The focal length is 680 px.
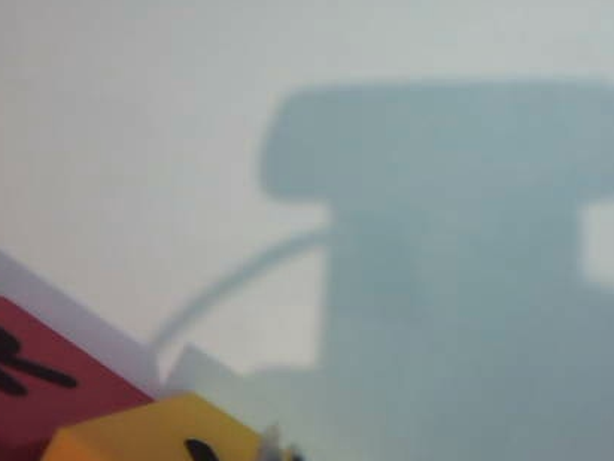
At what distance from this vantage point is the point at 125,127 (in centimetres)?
16.5

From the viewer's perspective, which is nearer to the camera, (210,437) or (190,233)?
(210,437)

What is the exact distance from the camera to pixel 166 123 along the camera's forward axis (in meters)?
0.163

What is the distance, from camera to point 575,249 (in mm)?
136

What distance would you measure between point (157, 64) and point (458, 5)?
0.073 m

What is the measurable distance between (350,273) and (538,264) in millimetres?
39

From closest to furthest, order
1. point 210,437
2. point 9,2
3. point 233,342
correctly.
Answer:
point 210,437 < point 233,342 < point 9,2

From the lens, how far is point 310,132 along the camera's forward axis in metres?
0.153

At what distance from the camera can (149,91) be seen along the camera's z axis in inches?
6.49

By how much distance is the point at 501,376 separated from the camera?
0.137 metres

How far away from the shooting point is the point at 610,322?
132 mm

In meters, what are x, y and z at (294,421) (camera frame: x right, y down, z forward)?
(-0.003, 0.041, 0.147)

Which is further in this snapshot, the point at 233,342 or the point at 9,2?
the point at 9,2

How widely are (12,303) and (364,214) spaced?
83 millimetres

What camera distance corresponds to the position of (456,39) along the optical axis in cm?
14.7

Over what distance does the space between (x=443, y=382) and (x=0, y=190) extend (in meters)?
0.116

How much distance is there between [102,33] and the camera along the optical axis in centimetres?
17.0

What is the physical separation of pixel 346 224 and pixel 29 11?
10.0cm

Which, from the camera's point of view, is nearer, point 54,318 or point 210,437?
point 210,437

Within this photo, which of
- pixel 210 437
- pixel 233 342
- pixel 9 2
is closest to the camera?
pixel 210 437

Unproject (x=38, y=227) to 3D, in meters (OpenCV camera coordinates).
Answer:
(-0.065, -0.001, 0.168)

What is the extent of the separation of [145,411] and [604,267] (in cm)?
9.3

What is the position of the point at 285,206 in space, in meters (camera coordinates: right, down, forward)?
(-0.005, -0.005, 0.153)
